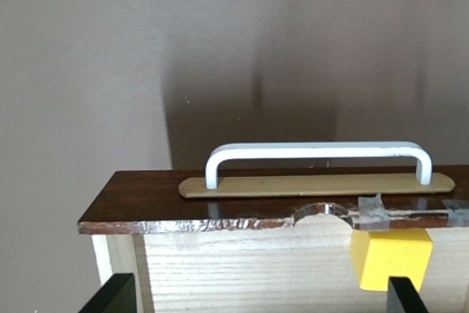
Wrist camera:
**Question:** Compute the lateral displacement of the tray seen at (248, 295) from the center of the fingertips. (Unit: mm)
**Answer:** Approximately 28 mm to the left.

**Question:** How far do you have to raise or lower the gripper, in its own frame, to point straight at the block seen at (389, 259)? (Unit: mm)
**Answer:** You'd move 56 mm down.

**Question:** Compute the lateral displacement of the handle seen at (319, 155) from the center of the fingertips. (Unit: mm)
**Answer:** Approximately 30 mm to the right.

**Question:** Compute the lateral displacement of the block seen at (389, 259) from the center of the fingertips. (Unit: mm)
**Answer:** Approximately 86 mm to the right.

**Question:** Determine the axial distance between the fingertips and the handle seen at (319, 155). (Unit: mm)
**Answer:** About 148 mm along the axis.

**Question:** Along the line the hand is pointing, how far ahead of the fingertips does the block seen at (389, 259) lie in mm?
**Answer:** Still 155 mm.

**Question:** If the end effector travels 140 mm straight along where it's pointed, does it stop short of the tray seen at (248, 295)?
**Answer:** yes

